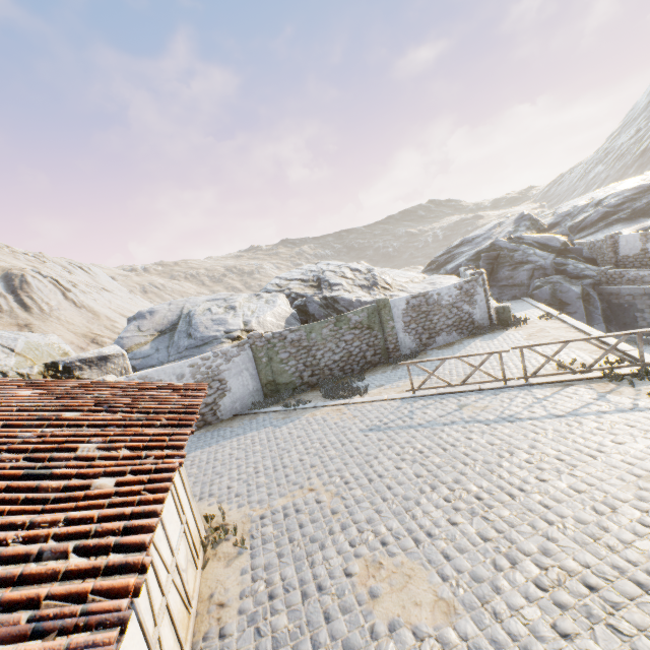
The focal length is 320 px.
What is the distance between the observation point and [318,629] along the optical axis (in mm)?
4496

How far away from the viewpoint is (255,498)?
25.8 ft

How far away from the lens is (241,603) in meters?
5.17

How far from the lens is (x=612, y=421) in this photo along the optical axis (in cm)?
734

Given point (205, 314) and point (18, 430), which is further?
point (205, 314)

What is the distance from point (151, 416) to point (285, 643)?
3627mm

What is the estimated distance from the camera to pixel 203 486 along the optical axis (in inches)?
352

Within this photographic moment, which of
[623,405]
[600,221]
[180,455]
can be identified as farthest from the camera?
[600,221]

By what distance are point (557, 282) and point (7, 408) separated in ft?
88.5

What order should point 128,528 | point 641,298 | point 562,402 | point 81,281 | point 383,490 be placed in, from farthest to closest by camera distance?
point 81,281 > point 641,298 > point 562,402 > point 383,490 > point 128,528

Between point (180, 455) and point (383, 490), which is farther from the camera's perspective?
point (383, 490)

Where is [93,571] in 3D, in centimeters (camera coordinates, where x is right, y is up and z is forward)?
(-146, -155, 205)

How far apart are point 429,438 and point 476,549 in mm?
3540

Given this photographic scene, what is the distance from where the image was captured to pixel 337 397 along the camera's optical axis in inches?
514

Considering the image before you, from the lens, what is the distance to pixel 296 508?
7.12 m

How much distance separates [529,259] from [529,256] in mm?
358

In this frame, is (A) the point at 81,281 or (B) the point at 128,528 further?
(A) the point at 81,281

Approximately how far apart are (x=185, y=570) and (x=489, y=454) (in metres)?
6.40

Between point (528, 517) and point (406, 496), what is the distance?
2.13 metres

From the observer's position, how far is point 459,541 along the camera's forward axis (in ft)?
17.4

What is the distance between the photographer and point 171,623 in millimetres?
4367

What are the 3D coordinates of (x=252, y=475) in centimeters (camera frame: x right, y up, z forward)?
(-199, -413, 890)

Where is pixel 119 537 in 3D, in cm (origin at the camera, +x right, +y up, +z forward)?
(-147, -153, 233)
